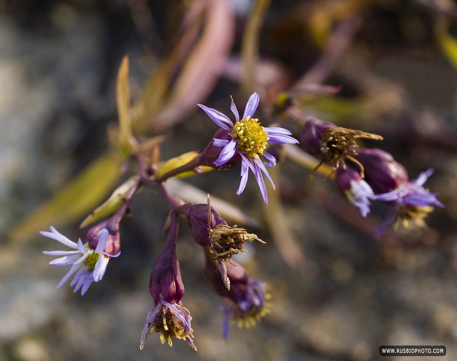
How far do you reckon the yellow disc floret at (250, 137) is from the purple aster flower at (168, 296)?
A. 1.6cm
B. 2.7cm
B. 2.7cm
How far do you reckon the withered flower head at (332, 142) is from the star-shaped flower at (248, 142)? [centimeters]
1.4cm
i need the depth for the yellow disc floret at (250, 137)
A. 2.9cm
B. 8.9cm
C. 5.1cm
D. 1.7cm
B. 8.9cm
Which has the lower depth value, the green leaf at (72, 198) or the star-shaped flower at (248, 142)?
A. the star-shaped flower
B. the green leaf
A. the star-shaped flower
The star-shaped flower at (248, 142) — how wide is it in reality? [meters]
0.017m
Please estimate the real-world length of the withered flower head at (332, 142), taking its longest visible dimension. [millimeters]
13mm
